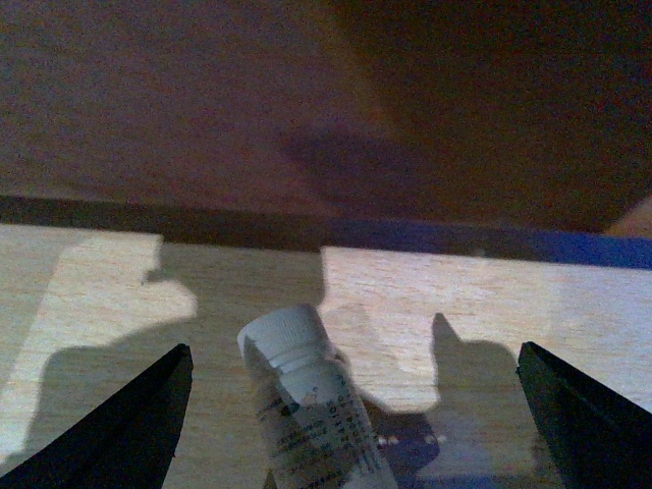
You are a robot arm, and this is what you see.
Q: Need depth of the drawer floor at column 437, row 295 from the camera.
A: Approx. 15.9 cm.
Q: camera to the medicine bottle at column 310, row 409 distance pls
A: Approx. 10.3 cm.
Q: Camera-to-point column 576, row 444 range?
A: Approx. 8.2 cm.
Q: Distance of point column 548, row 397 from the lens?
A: Approx. 9.0 cm.
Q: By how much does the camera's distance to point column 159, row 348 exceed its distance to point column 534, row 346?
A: Approx. 4.7 cm.
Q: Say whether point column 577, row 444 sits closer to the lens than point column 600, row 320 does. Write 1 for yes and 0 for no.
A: 1
